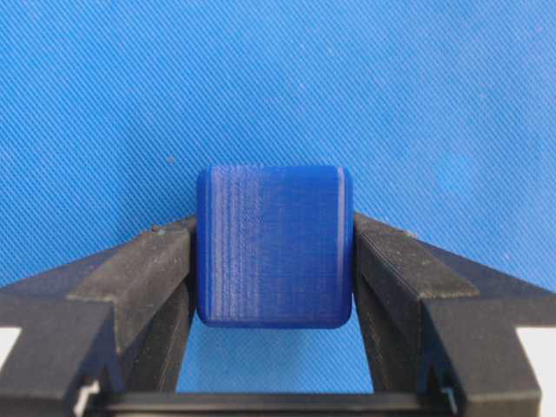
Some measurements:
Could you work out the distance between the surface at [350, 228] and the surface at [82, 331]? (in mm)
70 millimeters
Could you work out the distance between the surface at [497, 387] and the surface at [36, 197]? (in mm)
150 millimeters
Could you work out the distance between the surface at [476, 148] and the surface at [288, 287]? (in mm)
85 millimeters
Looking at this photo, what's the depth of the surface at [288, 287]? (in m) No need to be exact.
0.13 meters
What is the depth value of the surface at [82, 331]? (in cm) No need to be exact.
9 centimeters
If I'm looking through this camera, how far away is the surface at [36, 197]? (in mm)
177 millimeters
